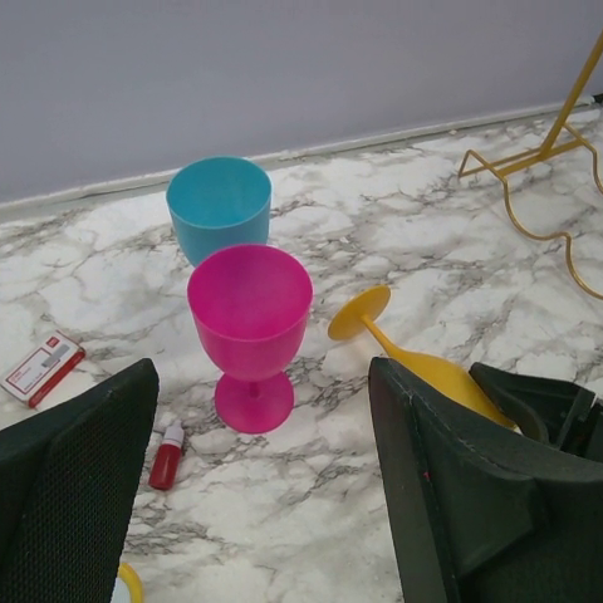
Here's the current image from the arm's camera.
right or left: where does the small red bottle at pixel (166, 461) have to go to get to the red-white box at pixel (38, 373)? left
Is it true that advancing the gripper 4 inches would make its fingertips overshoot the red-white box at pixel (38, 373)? No.
